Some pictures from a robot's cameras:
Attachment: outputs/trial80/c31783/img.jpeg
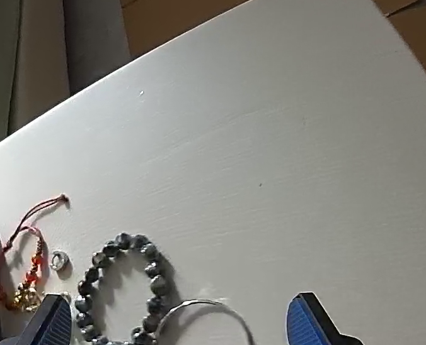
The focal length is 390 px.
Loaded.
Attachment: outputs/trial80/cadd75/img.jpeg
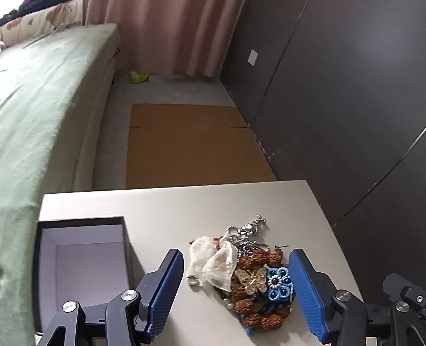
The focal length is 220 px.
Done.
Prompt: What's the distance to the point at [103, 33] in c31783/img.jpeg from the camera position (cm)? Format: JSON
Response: {"answer_cm": 101.4}

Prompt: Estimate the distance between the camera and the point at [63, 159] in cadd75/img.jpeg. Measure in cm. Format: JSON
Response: {"answer_cm": 38.0}

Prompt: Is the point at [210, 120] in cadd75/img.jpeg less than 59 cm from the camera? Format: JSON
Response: {"answer": false}

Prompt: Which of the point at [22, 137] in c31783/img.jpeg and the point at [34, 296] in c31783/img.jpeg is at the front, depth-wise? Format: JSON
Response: {"answer": "point at [34, 296] in c31783/img.jpeg"}

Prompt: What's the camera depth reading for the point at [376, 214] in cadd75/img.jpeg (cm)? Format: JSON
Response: {"answer_cm": 50.2}

